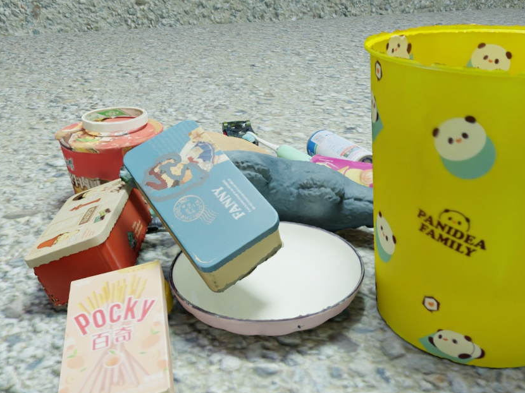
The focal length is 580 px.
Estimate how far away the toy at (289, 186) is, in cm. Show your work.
Edge pixels: (229, 158), (373, 191)
Physical size: about 17.4 cm
Size in pixels = sqrt((373 - 229)^2 + (191 - 158)^2) = 148 px
Depth = focal length * physical size / size in pixels = 580 * 17.4 / 148 = 68.2 cm
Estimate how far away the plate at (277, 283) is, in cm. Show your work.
Edge pixels: (185, 309), (360, 256)
Physical size: about 18.3 cm
Size in pixels = sqrt((360 - 185)^2 + (309 - 256)^2) = 183 px
Depth = focal length * physical size / size in pixels = 580 * 18.3 / 183 = 58.0 cm
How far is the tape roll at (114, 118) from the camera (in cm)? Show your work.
Edge pixels: (81, 121), (148, 118)
Physical size: about 8.9 cm
Size in pixels = sqrt((148 - 81)^2 + (121 - 118)^2) = 67 px
Depth = focal length * physical size / size in pixels = 580 * 8.9 / 67 = 77.0 cm
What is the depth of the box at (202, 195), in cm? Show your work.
Edge pixels: (158, 134), (255, 268)
Physical size: about 15.7 cm
Size in pixels = sqrt((255 - 158)^2 + (268 - 134)^2) = 165 px
Depth = focal length * physical size / size in pixels = 580 * 15.7 / 165 = 55.2 cm
